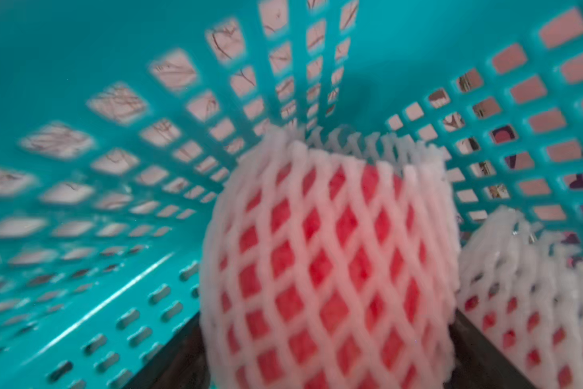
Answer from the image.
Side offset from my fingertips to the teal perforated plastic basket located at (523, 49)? right by 0.054 meters
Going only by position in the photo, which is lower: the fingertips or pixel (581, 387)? pixel (581, 387)
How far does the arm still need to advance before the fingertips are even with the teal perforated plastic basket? approx. 0.018 meters
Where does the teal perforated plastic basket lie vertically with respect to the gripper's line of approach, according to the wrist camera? up by 0.082 meters
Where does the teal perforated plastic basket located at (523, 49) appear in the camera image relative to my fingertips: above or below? above
